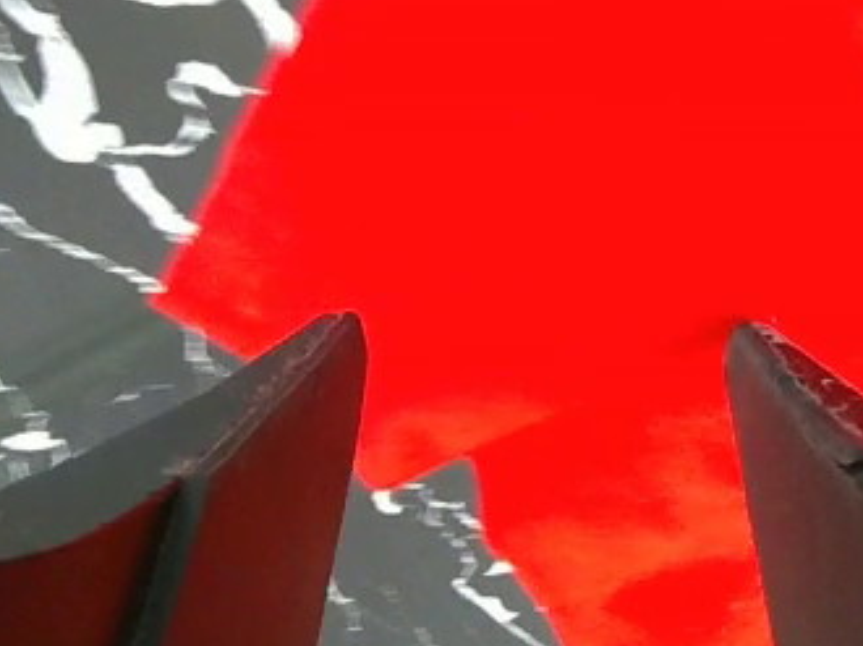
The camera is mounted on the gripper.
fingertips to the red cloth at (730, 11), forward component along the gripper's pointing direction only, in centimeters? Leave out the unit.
5.0
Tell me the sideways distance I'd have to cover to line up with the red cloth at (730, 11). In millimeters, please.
29 right
